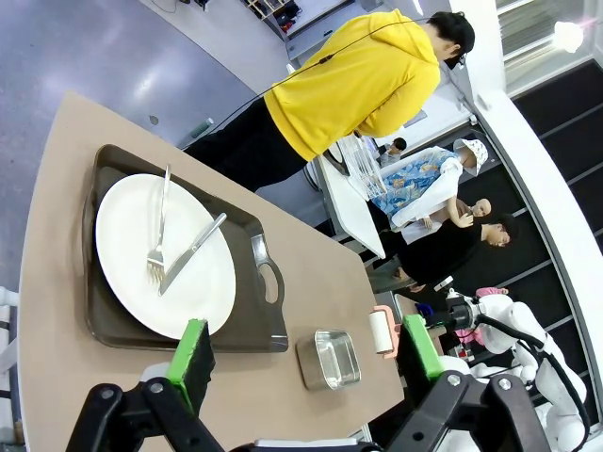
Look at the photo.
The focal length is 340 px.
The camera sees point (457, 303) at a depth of 0.8 meters.
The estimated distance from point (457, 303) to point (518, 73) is 4.3 meters.
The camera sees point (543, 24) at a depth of 3.0 meters.
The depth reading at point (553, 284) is 3.2 meters.
